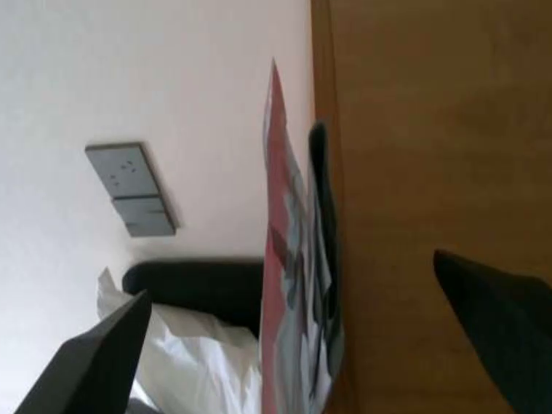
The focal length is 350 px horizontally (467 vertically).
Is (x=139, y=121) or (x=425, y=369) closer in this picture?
(x=425, y=369)

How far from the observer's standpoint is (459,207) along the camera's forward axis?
16.4 cm

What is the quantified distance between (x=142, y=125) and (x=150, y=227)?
0.191 m

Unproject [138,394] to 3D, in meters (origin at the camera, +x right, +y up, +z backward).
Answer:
(-0.266, -0.272, -0.664)

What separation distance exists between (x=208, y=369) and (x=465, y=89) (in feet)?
1.873

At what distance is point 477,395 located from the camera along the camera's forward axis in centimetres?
13.0

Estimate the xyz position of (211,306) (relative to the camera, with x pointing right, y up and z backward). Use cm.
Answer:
(-12.9, -14.9, -69.4)

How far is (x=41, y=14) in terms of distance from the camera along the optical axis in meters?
0.382

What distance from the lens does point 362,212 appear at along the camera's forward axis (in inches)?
6.55

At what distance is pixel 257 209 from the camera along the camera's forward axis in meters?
0.598

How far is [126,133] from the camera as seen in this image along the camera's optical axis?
0.495m

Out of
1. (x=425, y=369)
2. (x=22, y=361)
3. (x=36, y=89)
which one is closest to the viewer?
(x=425, y=369)

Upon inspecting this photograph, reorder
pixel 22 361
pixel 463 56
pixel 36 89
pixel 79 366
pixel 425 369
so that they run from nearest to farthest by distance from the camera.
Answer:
pixel 79 366
pixel 425 369
pixel 463 56
pixel 36 89
pixel 22 361

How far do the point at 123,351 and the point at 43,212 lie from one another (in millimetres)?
631

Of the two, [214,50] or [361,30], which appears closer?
[361,30]

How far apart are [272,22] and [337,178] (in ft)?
0.821

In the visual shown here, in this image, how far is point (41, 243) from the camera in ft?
2.250

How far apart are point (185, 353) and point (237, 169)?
0.965 feet

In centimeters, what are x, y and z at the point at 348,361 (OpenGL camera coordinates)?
(2.9, -4.6, -13.9)

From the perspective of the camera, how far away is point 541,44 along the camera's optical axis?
8.17 inches

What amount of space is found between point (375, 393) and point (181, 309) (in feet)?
2.057

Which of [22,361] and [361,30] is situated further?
[22,361]

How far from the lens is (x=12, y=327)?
3.219 ft
